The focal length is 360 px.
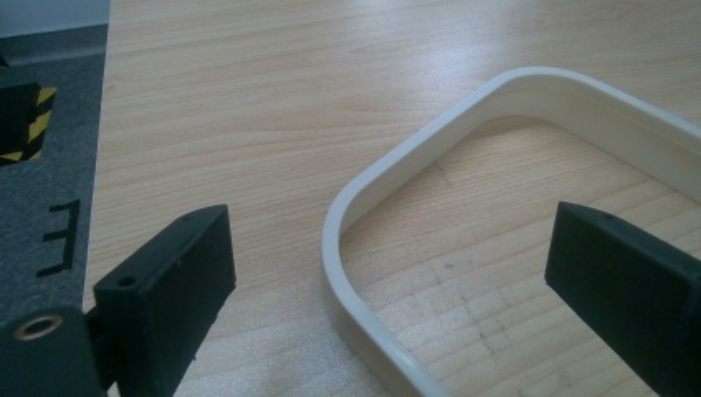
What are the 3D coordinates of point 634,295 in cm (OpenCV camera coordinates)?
(5.6, 1.9, 7.0)

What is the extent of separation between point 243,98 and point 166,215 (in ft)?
0.288

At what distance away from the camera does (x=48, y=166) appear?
37.23 inches

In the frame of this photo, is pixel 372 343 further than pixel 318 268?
No

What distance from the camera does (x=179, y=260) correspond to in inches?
2.61

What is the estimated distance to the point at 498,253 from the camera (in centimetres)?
16.0

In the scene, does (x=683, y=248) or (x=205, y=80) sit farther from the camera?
(x=205, y=80)

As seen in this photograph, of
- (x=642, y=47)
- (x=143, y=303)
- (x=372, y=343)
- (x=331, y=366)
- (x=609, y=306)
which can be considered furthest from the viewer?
(x=642, y=47)

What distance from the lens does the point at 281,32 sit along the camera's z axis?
262mm

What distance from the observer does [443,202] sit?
0.577 ft

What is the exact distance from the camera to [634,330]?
71 millimetres

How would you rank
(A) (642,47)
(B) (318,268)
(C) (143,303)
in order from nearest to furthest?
1. (C) (143,303)
2. (B) (318,268)
3. (A) (642,47)

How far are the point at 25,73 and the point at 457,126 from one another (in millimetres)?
1530

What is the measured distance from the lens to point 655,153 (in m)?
0.182

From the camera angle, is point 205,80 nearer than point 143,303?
No

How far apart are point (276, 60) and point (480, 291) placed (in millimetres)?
192

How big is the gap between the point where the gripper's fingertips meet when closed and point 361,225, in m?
0.054

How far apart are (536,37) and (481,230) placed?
7.26 inches

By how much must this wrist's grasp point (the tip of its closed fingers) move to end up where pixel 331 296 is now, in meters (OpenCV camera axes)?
(-0.017, 0.027, 0.011)

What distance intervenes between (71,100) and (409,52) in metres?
1.249

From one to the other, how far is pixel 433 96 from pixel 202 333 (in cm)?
19.2

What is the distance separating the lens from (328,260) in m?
0.121

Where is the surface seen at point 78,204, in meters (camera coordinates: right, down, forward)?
(-0.675, 0.015, 0.881)

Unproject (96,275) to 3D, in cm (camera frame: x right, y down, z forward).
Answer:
(-10.7, 3.2, 14.9)

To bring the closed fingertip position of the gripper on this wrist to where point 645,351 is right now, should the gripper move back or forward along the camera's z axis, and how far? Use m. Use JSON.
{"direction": "back", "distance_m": 0.045}

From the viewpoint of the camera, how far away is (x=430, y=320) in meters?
0.142

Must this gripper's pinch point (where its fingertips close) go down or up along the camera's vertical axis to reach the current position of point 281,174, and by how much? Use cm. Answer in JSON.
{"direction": "up", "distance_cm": 2.0}
